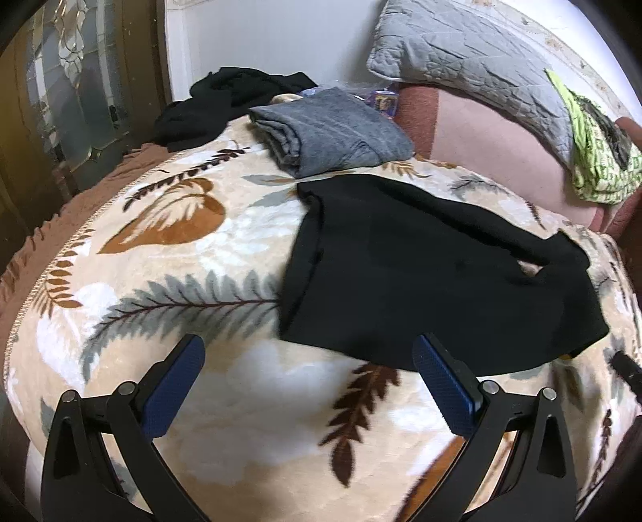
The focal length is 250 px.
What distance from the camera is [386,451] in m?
0.119

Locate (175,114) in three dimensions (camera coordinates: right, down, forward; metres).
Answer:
(-0.280, -0.313, 0.400)

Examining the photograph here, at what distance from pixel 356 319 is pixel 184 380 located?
0.383 feet

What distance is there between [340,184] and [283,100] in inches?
13.77

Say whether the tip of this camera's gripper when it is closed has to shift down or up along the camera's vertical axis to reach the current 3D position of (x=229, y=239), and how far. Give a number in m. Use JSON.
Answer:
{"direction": "up", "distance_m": 0.058}

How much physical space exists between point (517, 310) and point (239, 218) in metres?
0.315

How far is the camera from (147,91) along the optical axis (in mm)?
611

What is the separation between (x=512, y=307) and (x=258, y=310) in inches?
9.61

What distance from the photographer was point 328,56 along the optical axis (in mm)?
593

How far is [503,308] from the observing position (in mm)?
182

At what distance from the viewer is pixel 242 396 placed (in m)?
0.141

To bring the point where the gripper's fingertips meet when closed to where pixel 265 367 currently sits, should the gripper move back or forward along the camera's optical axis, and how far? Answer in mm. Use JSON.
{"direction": "forward", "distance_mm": 26}

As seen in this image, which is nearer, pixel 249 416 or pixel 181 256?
pixel 249 416

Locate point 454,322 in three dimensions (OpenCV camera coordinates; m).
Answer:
(0.117, 0.048, 0.169)

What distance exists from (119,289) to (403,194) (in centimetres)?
33.1

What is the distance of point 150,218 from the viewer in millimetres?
229

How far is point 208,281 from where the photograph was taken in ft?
0.660

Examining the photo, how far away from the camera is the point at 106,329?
0.153 metres

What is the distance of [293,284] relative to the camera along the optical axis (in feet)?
0.587

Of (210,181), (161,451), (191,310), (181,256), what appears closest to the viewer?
(161,451)

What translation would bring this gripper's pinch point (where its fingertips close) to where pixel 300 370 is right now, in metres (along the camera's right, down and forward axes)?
(-0.005, 0.039, 0.027)

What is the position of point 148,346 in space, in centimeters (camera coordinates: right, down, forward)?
(-12.2, 6.5, 15.3)

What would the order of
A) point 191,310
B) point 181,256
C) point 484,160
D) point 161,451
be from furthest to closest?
1. point 484,160
2. point 181,256
3. point 191,310
4. point 161,451

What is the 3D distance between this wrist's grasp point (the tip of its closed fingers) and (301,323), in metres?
0.033

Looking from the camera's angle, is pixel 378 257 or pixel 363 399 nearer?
pixel 363 399

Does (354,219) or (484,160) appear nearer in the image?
(354,219)

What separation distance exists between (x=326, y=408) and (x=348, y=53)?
2.891 ft
